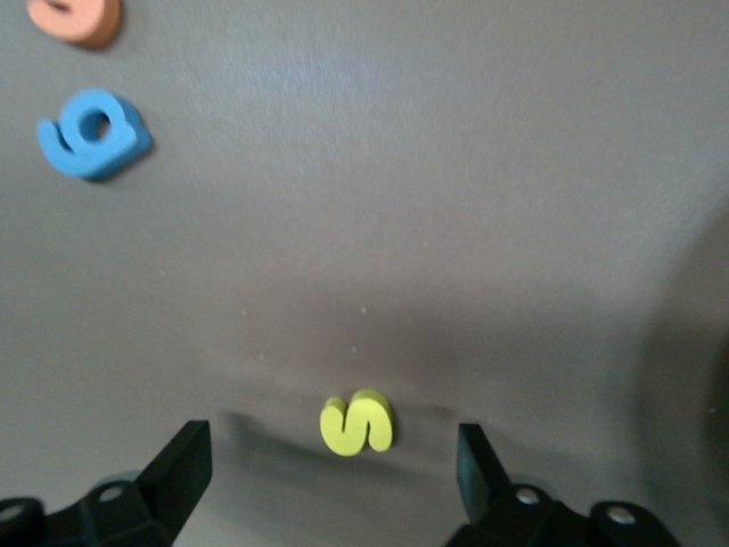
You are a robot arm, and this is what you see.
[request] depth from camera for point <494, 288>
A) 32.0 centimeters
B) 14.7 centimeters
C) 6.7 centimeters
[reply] B
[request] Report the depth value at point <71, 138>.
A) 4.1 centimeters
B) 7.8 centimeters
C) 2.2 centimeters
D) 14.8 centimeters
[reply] D
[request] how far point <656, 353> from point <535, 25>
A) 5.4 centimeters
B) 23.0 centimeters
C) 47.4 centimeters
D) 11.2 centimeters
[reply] D
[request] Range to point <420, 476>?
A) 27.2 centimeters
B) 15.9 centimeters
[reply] B
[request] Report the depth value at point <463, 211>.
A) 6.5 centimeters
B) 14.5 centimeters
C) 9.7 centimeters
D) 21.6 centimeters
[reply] B
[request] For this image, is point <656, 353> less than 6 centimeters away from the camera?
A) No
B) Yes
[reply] A
